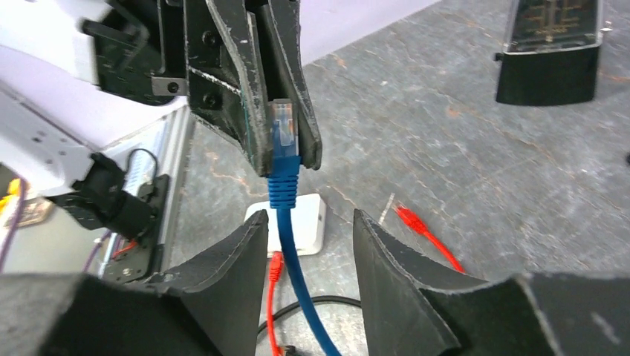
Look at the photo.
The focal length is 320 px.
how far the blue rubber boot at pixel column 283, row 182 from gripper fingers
Looks like 1.2in.
